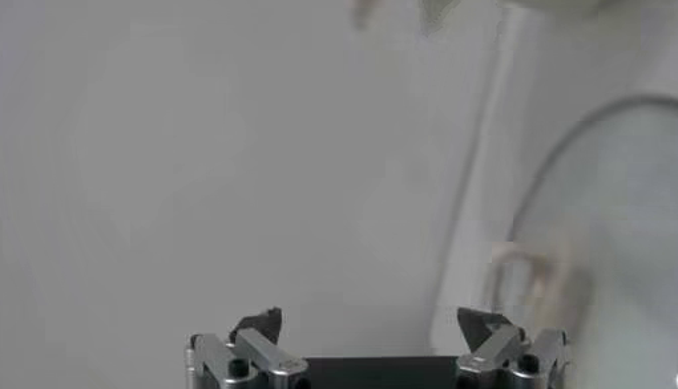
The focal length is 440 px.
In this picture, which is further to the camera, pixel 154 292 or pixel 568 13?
pixel 154 292

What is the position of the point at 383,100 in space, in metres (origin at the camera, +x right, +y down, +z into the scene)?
(0.065, -0.138, 0.651)

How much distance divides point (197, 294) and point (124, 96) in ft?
1.075

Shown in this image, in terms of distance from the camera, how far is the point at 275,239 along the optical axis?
2.272ft

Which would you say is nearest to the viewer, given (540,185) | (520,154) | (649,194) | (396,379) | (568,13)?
(396,379)

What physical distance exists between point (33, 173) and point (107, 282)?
0.206 meters

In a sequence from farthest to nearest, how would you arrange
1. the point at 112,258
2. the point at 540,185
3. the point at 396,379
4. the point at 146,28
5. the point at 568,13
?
the point at 112,258
the point at 146,28
the point at 540,185
the point at 568,13
the point at 396,379

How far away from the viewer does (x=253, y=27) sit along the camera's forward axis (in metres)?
0.643

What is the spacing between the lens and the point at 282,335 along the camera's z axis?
0.716m

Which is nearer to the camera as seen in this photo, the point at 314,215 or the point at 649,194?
the point at 649,194

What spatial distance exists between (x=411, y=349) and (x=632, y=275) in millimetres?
502

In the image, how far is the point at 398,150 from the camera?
66.1 cm

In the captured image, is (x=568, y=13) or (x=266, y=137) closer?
(x=568, y=13)

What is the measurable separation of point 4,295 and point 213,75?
51.8 centimetres

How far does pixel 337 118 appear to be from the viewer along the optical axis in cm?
65.9

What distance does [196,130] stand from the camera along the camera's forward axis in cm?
67.4

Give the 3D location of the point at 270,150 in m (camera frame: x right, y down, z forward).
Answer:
(-0.104, -0.066, 0.672)

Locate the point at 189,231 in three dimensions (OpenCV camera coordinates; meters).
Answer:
(-0.239, 0.060, 0.699)

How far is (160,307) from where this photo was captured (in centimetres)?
72.1

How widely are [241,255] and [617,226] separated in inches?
21.54

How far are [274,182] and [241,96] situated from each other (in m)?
0.137

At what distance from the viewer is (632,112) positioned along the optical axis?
285 mm

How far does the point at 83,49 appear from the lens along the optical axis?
2.173ft
